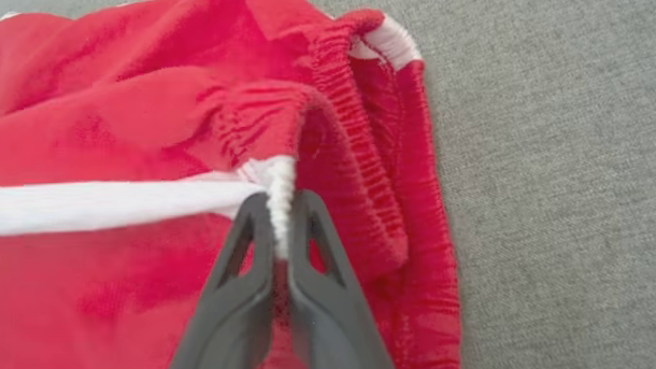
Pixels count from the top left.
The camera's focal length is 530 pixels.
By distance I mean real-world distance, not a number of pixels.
> How distant is the spot at (644, 213) from the spot at (440, 180)? Round it.
6 centimetres.
> How far does the camera sit from the spot at (614, 103)? Round it.
17 centimetres.
> How long would a straight line from the spot at (646, 286) to the spot at (505, 168) be? Round it.
5 centimetres.
